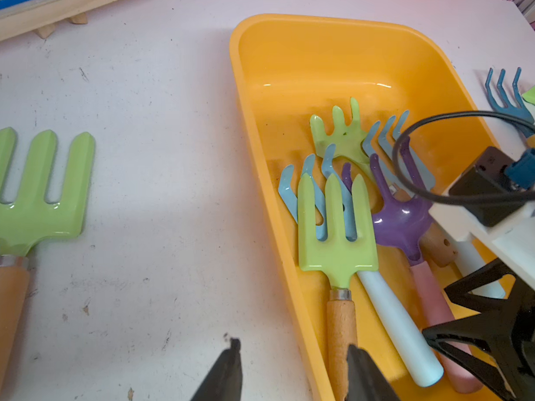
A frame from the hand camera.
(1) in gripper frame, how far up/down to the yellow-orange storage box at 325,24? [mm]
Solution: 103mm up.
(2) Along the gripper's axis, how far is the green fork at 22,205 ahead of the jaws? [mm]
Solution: 123mm.
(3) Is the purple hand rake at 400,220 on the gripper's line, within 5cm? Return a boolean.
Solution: False
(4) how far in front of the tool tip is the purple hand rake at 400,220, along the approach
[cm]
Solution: 17.5cm.
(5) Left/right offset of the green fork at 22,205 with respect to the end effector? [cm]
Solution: 19.3cm left.
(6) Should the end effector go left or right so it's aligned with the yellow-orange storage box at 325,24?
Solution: Right.
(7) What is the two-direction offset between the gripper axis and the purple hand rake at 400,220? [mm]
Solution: 103mm right; 51mm down.
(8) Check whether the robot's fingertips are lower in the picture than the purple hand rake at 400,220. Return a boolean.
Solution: True.
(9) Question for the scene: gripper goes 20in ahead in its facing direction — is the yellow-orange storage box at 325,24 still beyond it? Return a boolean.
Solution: False
